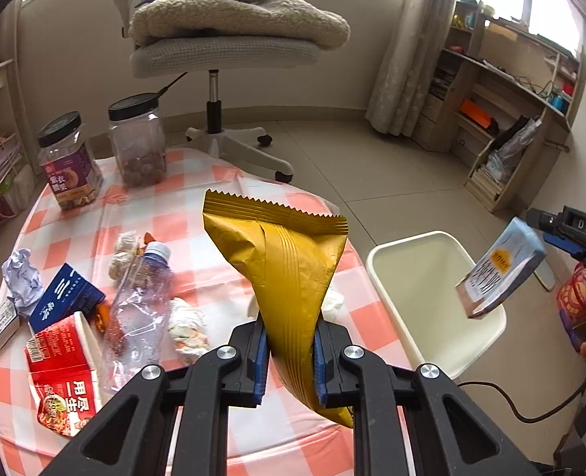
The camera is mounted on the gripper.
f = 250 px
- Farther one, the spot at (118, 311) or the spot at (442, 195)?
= spot at (442, 195)
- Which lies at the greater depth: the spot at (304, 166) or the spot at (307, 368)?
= spot at (304, 166)
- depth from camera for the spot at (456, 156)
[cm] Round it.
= 146
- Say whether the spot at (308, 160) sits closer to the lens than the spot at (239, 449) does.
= no
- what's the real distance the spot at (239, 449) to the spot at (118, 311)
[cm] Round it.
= 18
